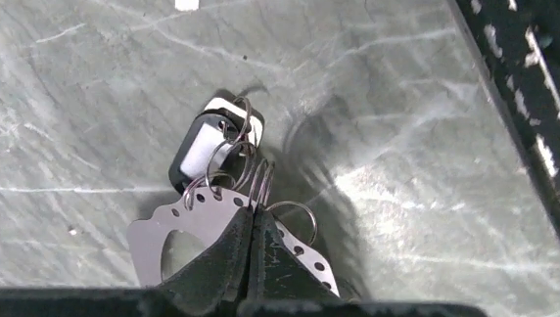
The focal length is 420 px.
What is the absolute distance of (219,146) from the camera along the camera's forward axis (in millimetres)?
164

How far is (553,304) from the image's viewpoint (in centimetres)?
15.3

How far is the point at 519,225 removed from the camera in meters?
0.143

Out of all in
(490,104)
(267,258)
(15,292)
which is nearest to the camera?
(15,292)

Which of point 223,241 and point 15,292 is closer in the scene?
point 15,292

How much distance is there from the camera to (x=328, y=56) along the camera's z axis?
0.139m

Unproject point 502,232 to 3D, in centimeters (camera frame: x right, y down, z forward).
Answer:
(7.7, 2.6, 14.7)

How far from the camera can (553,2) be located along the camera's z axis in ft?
0.363

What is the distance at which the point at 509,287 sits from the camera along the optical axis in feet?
0.511

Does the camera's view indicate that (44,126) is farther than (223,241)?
Yes

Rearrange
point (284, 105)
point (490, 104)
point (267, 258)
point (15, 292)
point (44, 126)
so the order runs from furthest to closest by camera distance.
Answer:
point (44, 126) > point (284, 105) > point (490, 104) > point (267, 258) > point (15, 292)

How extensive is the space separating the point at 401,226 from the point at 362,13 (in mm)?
79

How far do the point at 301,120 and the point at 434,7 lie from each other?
0.188 feet

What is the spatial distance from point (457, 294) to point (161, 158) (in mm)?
137

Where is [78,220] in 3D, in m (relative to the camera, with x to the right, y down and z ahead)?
(-0.113, 0.035, 0.234)

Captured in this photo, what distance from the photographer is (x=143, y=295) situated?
35 millimetres

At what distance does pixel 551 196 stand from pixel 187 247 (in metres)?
0.154

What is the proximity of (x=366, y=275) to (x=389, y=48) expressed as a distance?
9.5 cm

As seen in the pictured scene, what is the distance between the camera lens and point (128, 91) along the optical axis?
17.6 cm

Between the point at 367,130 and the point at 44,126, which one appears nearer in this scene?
the point at 367,130

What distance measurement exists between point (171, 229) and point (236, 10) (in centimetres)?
10.3

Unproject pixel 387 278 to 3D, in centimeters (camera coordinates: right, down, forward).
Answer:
(4.4, 5.0, 17.5)

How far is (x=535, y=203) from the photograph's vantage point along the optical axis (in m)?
0.138
